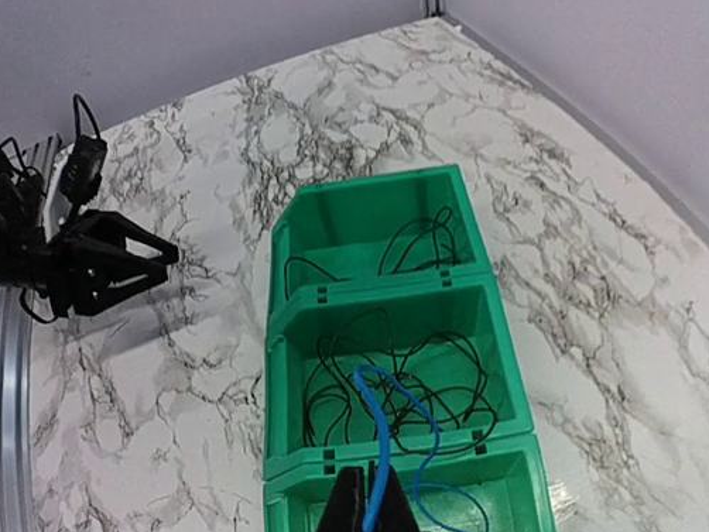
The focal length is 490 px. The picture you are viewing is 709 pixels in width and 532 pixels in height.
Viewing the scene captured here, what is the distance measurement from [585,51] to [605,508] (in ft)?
1.66

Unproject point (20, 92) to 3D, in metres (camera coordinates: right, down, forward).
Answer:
(-0.574, -0.288, 0.661)

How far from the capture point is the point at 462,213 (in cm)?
37.8

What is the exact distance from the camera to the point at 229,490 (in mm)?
344

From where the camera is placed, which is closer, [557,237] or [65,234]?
[65,234]

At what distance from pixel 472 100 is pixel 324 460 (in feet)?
1.63

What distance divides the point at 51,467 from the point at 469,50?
76.5 centimetres

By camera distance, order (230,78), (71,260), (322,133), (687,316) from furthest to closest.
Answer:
1. (230,78)
2. (322,133)
3. (687,316)
4. (71,260)

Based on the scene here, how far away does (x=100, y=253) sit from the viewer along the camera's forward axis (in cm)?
35.3

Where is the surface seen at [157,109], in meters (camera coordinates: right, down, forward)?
(-0.317, -0.248, 0.710)

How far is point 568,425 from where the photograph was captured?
1.105 ft

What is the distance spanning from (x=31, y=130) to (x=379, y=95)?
2.029 feet

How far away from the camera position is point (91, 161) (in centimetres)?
34.4

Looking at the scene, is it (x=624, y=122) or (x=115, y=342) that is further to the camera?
(x=624, y=122)

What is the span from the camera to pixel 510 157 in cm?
52.4

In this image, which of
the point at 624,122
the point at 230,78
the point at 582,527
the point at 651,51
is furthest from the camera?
the point at 230,78

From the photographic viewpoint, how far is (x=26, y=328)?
473 millimetres

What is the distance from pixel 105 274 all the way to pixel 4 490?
25.0 cm

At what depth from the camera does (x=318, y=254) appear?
47.3 cm

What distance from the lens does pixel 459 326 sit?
1.233 ft

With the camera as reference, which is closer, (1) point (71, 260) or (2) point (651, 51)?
(1) point (71, 260)

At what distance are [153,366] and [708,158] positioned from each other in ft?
1.92

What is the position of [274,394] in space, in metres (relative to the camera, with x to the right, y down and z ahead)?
(-0.060, 0.096, 0.354)
